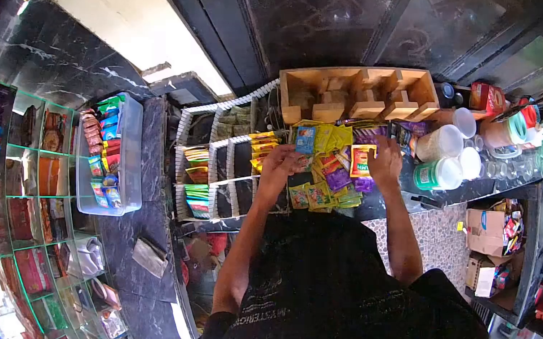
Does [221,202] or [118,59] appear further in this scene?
[221,202]

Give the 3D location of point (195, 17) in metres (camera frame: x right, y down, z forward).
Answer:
(-0.151, -0.281, 0.325)

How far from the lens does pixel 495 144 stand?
484 mm

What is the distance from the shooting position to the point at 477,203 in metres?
1.091

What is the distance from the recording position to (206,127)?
707 mm

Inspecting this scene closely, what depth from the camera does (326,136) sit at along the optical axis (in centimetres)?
61.4

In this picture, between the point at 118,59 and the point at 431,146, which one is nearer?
the point at 118,59

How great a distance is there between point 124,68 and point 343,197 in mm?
701

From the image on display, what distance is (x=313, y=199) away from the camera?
0.638 m

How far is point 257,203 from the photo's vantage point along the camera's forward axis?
44.7cm

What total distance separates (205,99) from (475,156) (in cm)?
82.5

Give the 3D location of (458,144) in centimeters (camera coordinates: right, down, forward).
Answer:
(52.9, -7.0, 46.2)

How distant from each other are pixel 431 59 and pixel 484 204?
1290 millimetres

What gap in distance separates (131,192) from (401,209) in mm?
663

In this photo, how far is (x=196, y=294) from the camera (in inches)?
38.96

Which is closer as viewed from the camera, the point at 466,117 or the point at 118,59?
the point at 118,59

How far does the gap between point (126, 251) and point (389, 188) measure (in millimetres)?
753

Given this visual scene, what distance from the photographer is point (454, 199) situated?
596 mm

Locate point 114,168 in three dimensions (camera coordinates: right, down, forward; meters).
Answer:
(-0.449, 0.000, 0.511)

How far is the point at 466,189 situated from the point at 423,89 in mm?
426

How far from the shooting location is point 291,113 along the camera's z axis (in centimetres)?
56.6
